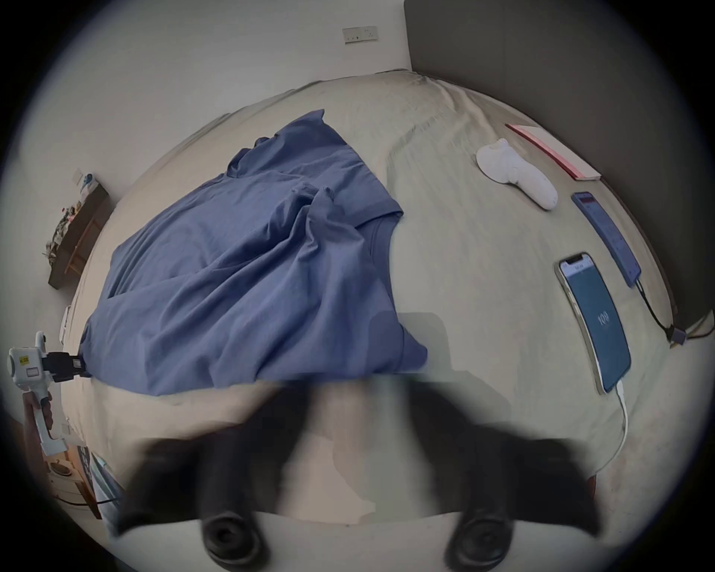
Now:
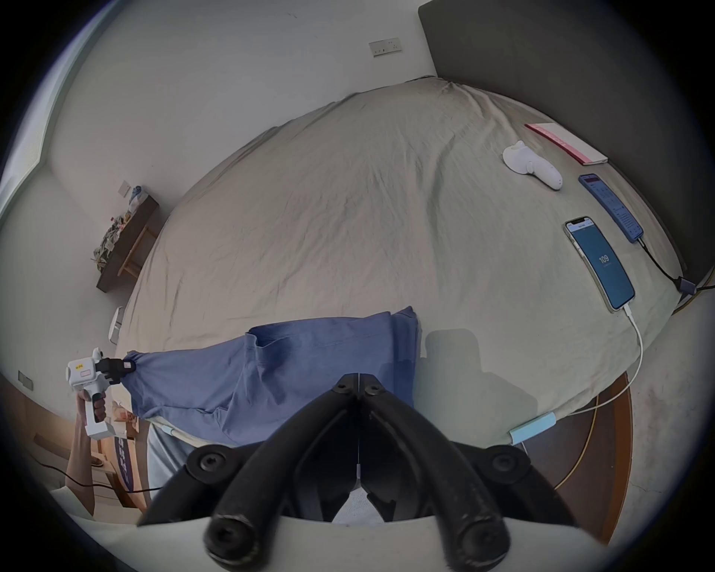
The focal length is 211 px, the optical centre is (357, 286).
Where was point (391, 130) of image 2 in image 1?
[339, 117]
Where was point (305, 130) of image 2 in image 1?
[252, 117]
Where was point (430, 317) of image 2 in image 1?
[328, 418]
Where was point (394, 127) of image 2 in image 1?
[344, 114]
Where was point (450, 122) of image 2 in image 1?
[413, 113]
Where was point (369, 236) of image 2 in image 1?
hidden
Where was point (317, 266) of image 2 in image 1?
hidden
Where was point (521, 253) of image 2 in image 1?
[492, 312]
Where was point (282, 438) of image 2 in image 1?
on the gripper
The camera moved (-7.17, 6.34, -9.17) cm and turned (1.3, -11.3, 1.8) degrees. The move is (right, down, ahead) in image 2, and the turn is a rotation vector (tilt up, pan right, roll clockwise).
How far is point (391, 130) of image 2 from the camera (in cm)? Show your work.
Match in image 1: (339, 117)
Lens distortion: too large to triangulate
Estimated depth ≈ 48.3 cm
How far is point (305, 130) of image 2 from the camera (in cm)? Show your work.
Match in image 1: (252, 117)
Lens distortion: too large to triangulate
Estimated depth ≈ 74.4 cm
